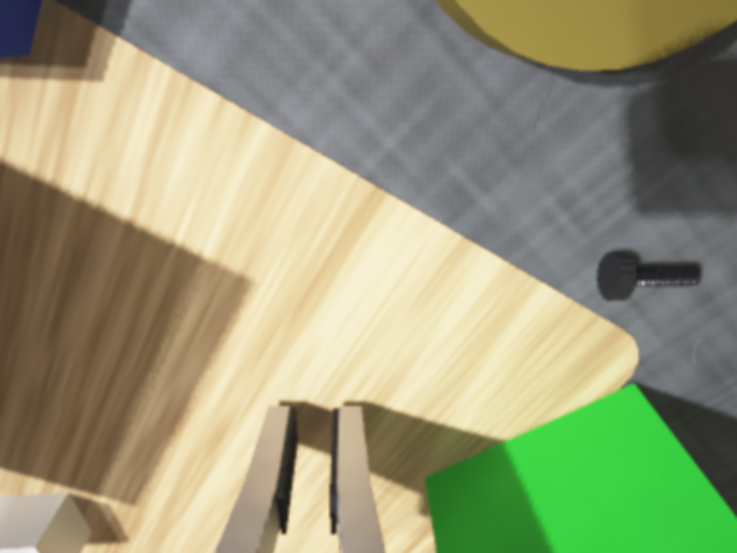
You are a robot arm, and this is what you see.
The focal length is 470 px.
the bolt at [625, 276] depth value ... 11 cm.
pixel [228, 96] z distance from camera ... 10 cm.
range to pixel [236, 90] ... 10 cm.
